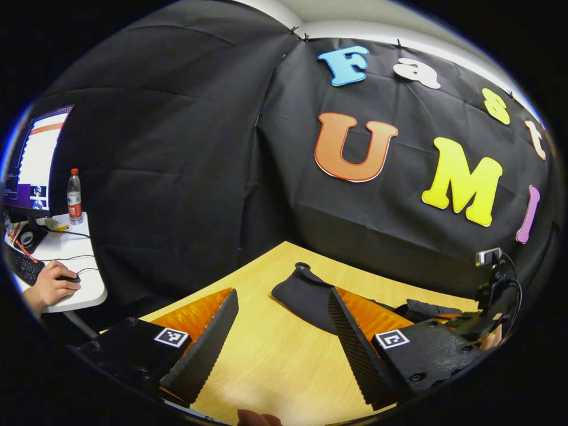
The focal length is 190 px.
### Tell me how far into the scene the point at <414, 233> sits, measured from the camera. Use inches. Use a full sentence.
The distance between the lens and the point at <414, 233> is 23.2 in.

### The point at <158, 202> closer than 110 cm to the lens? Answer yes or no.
yes

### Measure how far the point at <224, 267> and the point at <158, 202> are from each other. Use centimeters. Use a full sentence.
As the crow flies, the point at <224, 267> to the point at <158, 202> is 53.5 cm.

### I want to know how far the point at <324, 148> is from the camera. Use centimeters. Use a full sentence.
From where the picture was taken, the point at <324, 148> is about 74.3 cm away.

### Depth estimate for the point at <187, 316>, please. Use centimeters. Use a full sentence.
The camera is separated from the point at <187, 316> by 8.9 cm.

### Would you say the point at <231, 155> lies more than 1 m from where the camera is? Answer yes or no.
no

